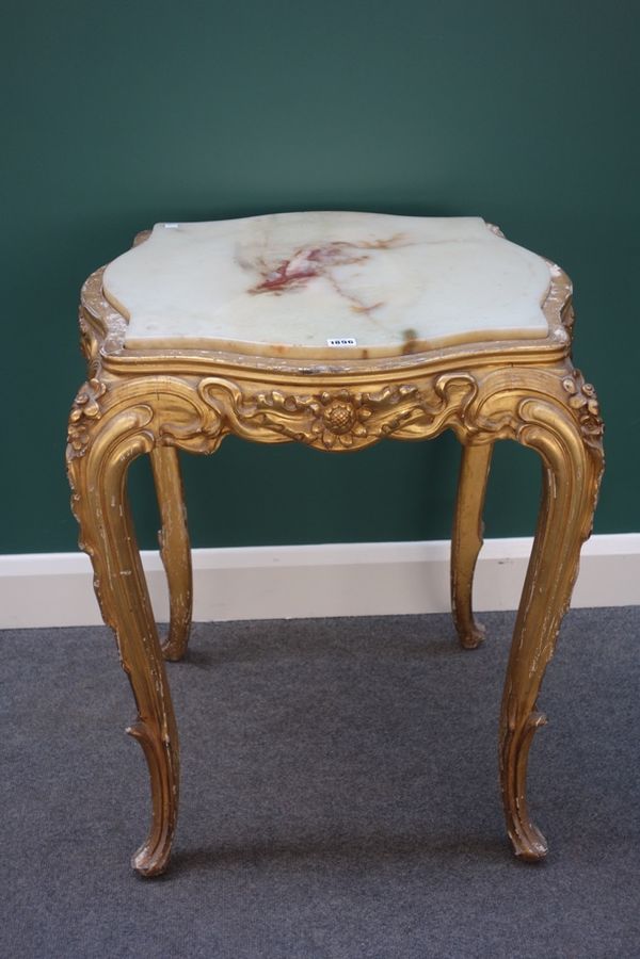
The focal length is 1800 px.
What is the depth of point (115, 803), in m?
2.72
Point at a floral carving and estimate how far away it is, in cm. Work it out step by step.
Position in the image: (84, 415)
Edges: (72, 456), (95, 379)
Span in the image = √((95 − 72)² + (456 − 379)²) = 80 px
Physical span ≈ 10.1 cm
Depth = focal length × physical span / span in the image = 1800 × 10.1 / 80 = 227.2 cm
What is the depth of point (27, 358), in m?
2.93
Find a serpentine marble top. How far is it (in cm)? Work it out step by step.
Position in the image: (326, 286)
Edges: (102, 286), (547, 282)
Span in the image = √((547 − 102)² + (286 − 282)²) = 445 px
Physical span ≈ 59.1 cm
Depth = focal length × physical span / span in the image = 1800 × 59.1 / 445 = 239.1 cm
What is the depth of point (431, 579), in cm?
312.3
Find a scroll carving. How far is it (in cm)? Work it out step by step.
Position in the image: (340, 412)
Edges: (206, 402), (473, 395)
Span in the image = √((473 − 206)² + (402 − 395)²) = 267 px
Physical span ≈ 33.7 cm
Depth = focal length × physical span / span in the image = 1800 × 33.7 / 267 = 227.2 cm
